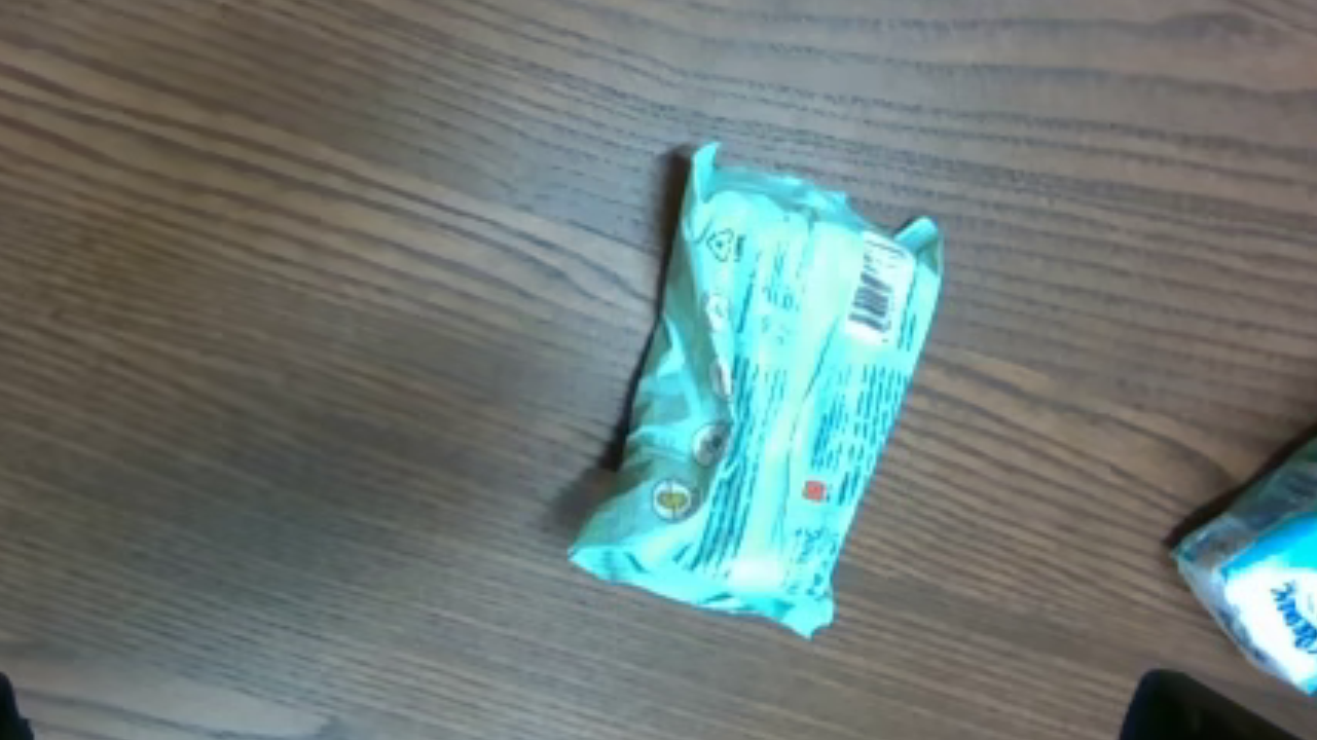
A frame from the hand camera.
### Need to know how long the teal packet near (797, 288) is before moving on.
A: 4.7 inches
B: 43.7 inches
C: 9.8 inches
D: 20.7 inches
A

### In the real world, how wide is the teal packet near (797, 288)?
A: 2.7 inches
B: 15.1 inches
C: 8.5 inches
D: 4.8 inches
A

